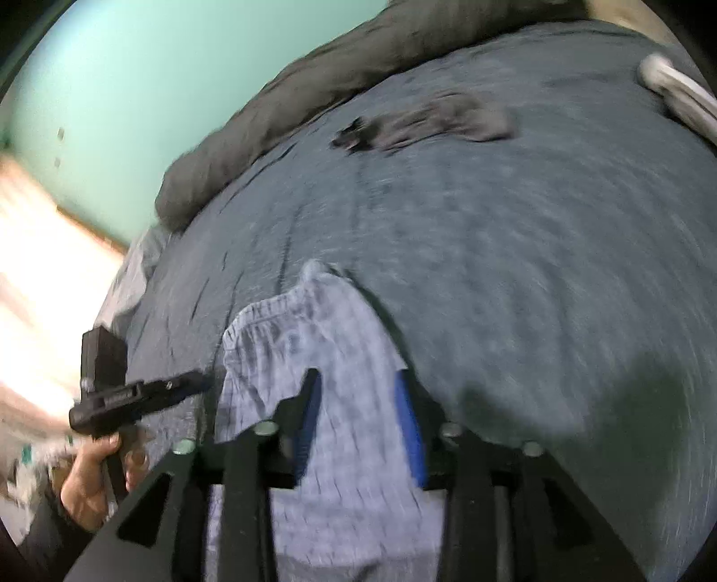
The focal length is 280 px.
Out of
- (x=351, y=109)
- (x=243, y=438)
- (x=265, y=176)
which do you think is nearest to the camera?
(x=243, y=438)

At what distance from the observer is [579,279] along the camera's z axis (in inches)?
5.06

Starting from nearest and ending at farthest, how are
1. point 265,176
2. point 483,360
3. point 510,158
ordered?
point 483,360
point 510,158
point 265,176

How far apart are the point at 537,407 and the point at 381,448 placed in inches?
3.76

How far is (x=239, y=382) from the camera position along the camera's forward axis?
0.799 feet

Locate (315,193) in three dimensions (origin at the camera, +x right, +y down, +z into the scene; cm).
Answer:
(-6.5, -17.3, 38.9)

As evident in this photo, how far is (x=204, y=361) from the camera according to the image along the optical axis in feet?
1.141

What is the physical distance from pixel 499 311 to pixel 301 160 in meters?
0.531

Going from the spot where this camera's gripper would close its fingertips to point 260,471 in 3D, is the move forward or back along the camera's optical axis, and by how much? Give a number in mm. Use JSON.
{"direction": "back", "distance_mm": 69}

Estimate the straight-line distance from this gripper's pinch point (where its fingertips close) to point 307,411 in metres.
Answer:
0.043

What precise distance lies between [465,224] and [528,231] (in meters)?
0.053

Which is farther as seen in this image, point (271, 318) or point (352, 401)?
point (271, 318)

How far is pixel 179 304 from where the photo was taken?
553 millimetres

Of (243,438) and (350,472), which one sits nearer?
(243,438)

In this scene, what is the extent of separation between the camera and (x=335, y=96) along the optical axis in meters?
0.577

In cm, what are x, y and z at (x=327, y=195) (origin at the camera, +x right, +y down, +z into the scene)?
(-4.2, -15.5, 35.9)

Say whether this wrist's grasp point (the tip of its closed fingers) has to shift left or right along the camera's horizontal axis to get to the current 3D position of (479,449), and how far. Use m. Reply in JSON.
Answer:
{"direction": "right", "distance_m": 0.034}

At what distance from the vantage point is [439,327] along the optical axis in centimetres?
17.7

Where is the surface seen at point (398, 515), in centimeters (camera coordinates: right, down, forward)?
(2.4, 12.2, 12.6)

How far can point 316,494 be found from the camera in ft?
0.527

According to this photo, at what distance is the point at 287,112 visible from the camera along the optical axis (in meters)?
0.625

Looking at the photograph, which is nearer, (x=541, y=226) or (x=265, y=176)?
(x=541, y=226)

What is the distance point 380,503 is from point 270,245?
35.8cm

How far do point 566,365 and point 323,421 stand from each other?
0.162m

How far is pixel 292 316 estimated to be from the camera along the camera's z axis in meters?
0.229

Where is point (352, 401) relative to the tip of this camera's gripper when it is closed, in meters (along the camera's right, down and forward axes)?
(-0.005, 0.027, 0.049)

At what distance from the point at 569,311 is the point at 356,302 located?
0.148 metres
